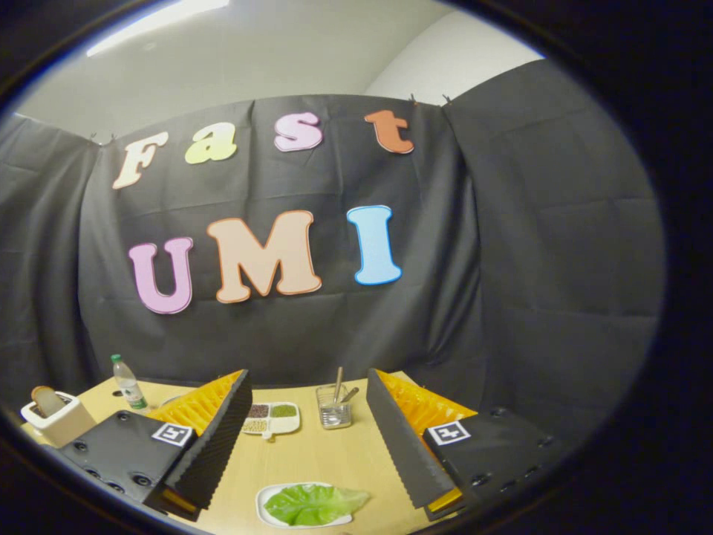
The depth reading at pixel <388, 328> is 0.816 m.
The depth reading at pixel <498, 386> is 0.721 m.
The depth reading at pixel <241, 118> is 0.695 m.
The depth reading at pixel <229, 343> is 0.733 m.
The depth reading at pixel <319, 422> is 0.491 m.
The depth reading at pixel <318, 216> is 0.785 m.
